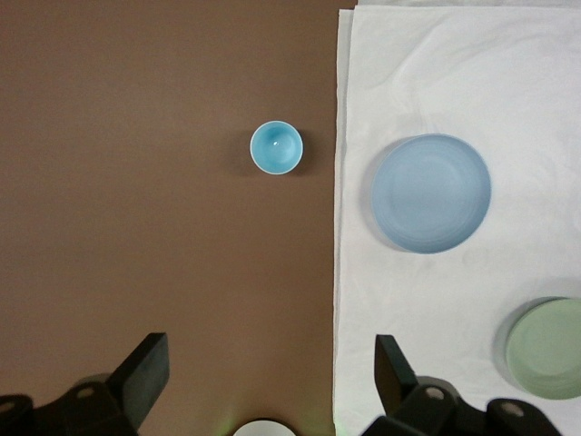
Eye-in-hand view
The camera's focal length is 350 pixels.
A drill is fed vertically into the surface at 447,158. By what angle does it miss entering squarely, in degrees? 1 degree.
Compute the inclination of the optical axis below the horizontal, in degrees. 80 degrees.
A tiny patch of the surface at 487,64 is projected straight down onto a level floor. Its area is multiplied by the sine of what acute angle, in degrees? 90 degrees.
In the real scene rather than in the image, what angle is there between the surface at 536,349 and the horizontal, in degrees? 1 degree.
